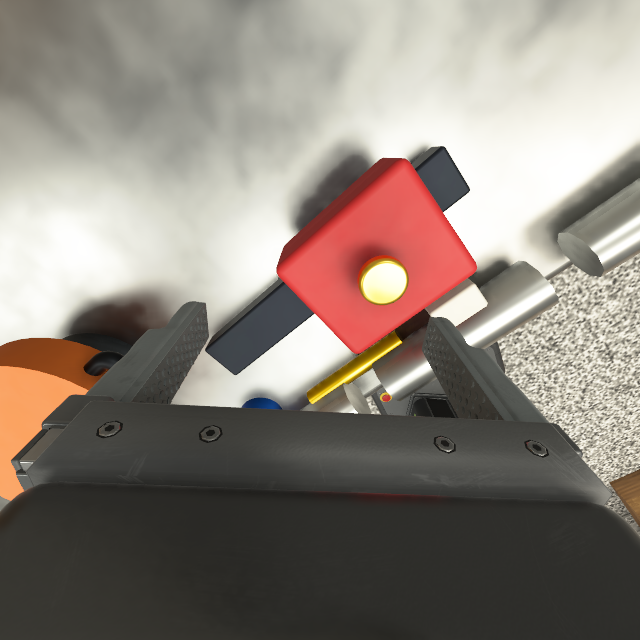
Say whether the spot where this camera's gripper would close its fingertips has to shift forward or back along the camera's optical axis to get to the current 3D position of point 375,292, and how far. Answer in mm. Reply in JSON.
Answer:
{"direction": "forward", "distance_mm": 91}

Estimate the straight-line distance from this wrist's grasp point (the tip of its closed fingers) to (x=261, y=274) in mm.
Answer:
264

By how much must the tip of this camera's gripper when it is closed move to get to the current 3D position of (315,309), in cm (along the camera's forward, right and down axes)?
(13.1, -0.3, -1.3)

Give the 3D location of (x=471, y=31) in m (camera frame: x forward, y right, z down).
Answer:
(0.304, 0.143, -0.272)

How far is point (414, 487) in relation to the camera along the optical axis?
6.1 cm

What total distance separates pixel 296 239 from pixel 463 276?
15.6 cm

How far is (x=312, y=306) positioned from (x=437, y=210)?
13.1cm

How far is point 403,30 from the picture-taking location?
0.993 ft

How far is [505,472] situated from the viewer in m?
0.07

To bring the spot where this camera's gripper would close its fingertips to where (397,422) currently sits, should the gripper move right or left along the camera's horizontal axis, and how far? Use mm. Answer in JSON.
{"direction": "right", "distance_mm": 19}

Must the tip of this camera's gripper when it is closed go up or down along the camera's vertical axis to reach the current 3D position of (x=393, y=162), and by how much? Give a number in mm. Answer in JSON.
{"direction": "up", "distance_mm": 124}

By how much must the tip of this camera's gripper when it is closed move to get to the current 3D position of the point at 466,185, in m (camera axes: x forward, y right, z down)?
(0.166, 0.151, -0.141)

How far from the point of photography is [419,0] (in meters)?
0.29

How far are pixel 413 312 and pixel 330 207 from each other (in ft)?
0.41

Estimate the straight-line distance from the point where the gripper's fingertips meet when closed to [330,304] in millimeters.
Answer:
130

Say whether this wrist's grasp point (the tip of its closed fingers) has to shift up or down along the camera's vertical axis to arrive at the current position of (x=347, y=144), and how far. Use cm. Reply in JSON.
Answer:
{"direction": "up", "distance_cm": 19.1}

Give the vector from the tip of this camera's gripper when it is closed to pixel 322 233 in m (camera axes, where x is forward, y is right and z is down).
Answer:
(0.100, 0.003, -0.074)

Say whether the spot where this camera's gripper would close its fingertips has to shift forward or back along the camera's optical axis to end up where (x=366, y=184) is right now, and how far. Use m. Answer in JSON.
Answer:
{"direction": "forward", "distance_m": 0.096}

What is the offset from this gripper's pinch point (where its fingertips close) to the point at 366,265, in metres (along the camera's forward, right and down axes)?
(0.085, 0.037, -0.046)

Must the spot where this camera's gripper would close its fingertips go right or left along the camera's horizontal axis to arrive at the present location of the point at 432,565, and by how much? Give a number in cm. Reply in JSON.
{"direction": "right", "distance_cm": 1.8}
